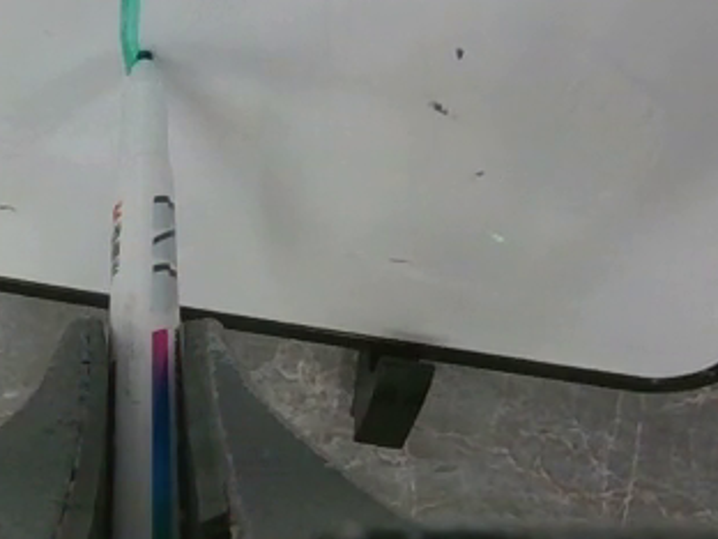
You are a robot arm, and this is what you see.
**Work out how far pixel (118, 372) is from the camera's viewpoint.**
11.9cm.

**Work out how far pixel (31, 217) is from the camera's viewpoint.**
22.3cm.

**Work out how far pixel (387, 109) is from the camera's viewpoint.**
19.6cm.

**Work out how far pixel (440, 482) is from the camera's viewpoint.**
28.7cm.

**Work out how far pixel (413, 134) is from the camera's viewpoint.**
20.0cm.

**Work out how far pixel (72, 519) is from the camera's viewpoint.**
7.5cm.

